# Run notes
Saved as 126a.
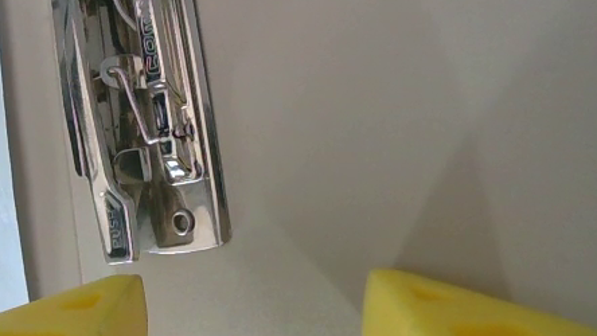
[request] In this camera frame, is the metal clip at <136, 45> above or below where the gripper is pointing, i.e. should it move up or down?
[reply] up
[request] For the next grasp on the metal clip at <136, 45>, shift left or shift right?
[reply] left
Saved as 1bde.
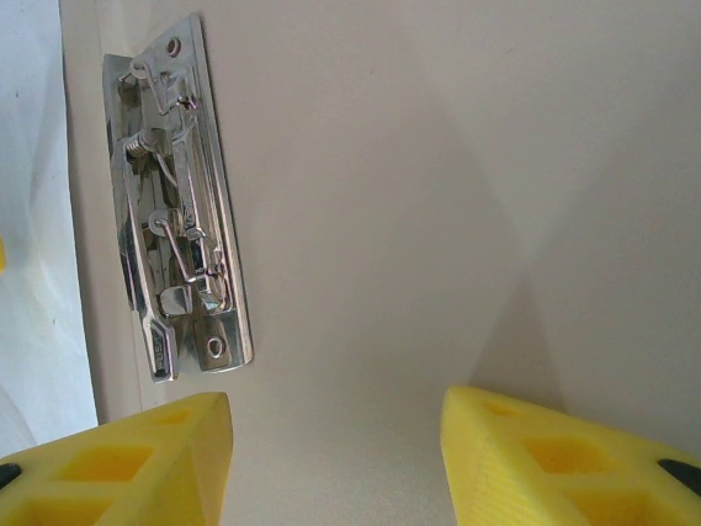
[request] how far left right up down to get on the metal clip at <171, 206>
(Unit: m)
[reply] 0.045 m left, 0.021 m up
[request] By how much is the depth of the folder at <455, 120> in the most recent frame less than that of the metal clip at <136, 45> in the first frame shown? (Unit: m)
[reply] 0.024 m
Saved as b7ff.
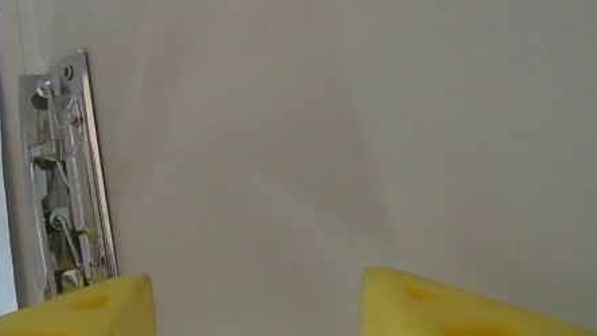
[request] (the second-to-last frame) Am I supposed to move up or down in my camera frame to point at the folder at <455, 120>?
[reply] up
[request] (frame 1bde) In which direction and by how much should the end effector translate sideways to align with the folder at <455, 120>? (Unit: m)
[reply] 0.024 m right
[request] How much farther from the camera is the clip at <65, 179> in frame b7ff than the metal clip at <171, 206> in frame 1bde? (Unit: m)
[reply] 0.059 m
